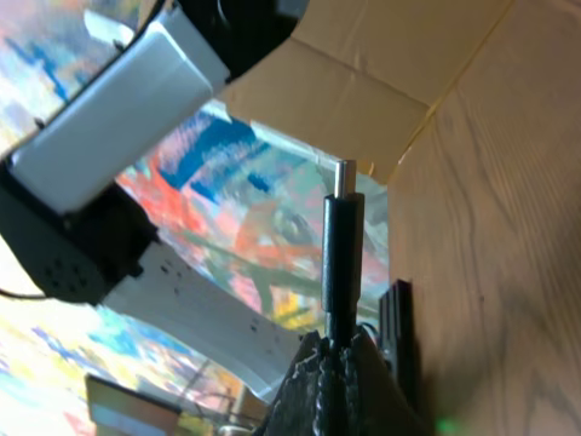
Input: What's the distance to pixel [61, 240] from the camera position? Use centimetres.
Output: about 30.7 cm
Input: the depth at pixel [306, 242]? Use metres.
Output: about 1.127 m
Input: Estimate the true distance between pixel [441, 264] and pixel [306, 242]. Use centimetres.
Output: about 62.0 cm
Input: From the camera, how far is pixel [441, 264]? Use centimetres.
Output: about 52.7 cm
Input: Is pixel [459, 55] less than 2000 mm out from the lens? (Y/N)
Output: Y
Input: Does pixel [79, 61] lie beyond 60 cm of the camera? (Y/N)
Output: Y
